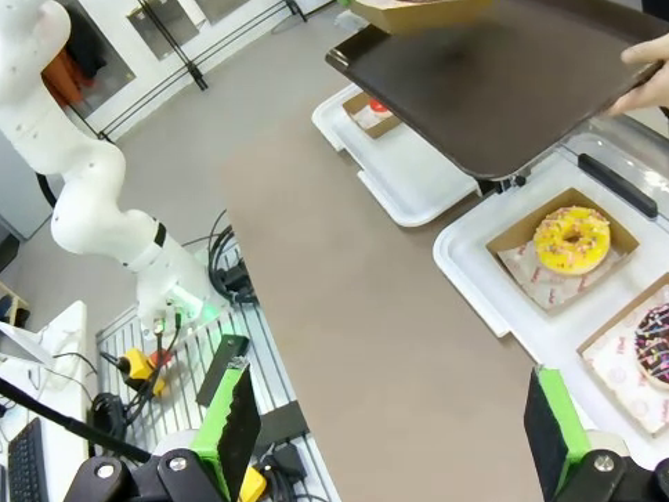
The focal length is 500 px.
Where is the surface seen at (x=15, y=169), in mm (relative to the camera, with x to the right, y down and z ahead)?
(-2784, -685, 3749)

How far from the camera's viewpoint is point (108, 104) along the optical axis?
387.5 cm

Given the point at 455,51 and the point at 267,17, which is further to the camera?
the point at 267,17

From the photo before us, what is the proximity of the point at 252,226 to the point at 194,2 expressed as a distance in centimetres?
353.8

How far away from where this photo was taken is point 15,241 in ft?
13.160

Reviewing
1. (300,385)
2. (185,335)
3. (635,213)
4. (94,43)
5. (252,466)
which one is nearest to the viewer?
(635,213)

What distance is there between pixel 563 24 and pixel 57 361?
123.1 centimetres

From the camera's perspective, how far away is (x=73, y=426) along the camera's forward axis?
0.621 meters

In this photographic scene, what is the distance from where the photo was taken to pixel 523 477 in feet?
1.484

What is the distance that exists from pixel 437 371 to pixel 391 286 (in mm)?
149

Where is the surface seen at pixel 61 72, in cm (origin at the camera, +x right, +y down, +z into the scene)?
(-222.2, -141.1, 348.6)

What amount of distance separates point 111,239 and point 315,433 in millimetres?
539

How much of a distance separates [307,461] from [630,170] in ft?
2.090

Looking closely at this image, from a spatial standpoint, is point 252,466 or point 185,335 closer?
point 252,466

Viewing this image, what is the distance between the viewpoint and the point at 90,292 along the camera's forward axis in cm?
277.1

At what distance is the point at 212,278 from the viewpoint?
1058 millimetres

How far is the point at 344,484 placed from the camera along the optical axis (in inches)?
21.20

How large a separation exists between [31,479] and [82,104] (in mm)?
3678

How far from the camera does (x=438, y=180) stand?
75.9 centimetres

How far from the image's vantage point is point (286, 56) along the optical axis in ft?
11.503

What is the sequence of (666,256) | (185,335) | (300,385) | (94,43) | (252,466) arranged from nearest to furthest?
(666,256) → (300,385) → (252,466) → (185,335) → (94,43)

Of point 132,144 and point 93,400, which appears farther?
point 132,144

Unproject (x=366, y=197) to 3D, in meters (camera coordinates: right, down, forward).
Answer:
(0.053, -0.088, 0.819)
